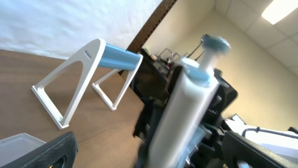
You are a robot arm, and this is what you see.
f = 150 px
Test item: indicate whether the pipette at (186,107) is located left or right of the gripper. Tell me briefly. -> It's right for the pipette at (186,107).
Test item: indicate whether the stand at (93,70) is located left or right of the gripper. Tell me briefly. -> It's left for the stand at (93,70).
In the direction the gripper is pointing, how far off is the stand at (93,70)? No need to be exact. Tell me briefly. -> About 0.30 m, forward only.
How far is it, along the gripper's heading, from the fingertips to the pipette at (186,107)? No need to be exact. Tell me briefly. -> Around 0.02 m to go.
How far vertically does the pipette at (186,107) sit from the gripper's forward line, in the gripper's own frame? No need to be exact. Tell me briefly. -> Approximately 0.01 m up.
